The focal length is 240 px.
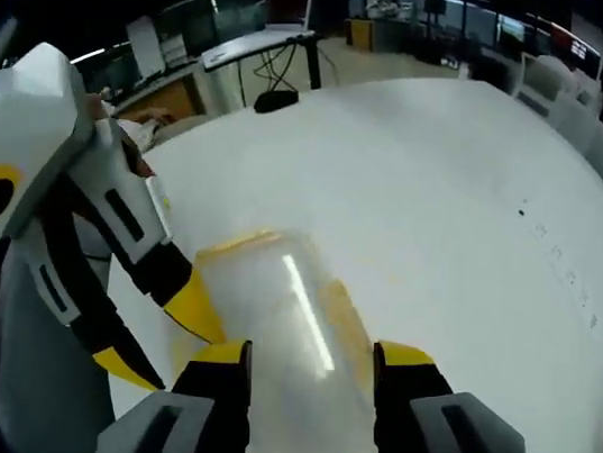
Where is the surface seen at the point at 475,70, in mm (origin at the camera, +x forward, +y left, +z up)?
(2562, -2906, 2727)

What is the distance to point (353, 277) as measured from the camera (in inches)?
8.52

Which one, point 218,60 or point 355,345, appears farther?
point 218,60

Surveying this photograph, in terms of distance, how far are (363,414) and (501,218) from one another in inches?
10.96

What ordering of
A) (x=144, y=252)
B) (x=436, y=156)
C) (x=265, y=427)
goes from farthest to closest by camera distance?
(x=436, y=156) → (x=265, y=427) → (x=144, y=252)

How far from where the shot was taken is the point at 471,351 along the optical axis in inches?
5.93

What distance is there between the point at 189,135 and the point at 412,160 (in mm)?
455

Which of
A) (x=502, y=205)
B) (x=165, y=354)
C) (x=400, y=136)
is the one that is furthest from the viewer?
(x=400, y=136)

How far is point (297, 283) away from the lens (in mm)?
221

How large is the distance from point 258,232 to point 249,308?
8.8 cm

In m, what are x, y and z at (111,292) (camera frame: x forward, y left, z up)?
(0.243, 0.265, -0.087)

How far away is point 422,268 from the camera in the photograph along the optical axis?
210 mm

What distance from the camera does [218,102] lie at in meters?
1.917

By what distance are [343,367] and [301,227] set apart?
5.90 inches

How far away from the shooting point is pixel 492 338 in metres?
0.151

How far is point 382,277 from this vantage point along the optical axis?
0.211 m

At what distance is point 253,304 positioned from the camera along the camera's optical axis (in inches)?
8.39

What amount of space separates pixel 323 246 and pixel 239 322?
0.367ft

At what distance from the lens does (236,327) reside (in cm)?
20.1

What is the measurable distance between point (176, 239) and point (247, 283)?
4.94 inches

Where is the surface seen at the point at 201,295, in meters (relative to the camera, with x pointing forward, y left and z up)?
(0.099, 0.046, -0.031)

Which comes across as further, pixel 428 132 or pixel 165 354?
pixel 428 132

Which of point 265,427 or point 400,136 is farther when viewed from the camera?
point 400,136
